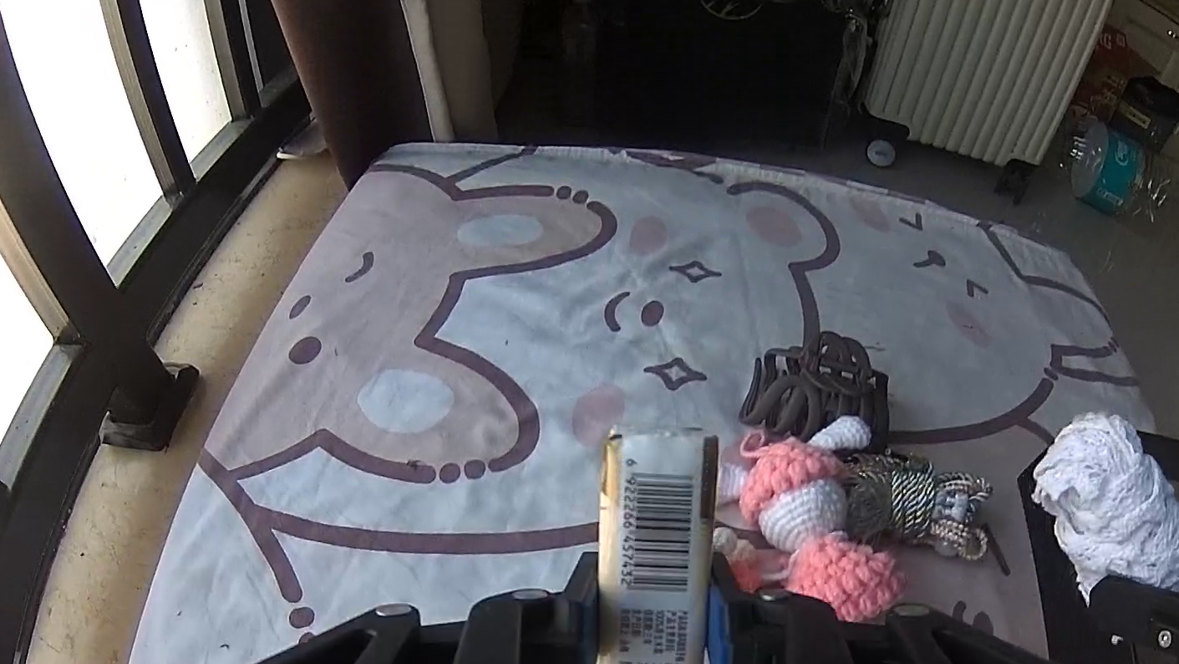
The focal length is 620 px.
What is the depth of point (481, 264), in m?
0.430
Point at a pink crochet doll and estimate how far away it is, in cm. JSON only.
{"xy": [806, 507], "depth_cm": 28.5}
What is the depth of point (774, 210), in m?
0.495
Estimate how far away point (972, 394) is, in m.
0.401
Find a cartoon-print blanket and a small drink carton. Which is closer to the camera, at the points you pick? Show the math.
Cartoon-print blanket: at (490, 330), depth ≈ 39.2 cm
Small drink carton: at (652, 564), depth ≈ 12.7 cm
Compare the depths: 12.7 < 39.2
Closer: small drink carton
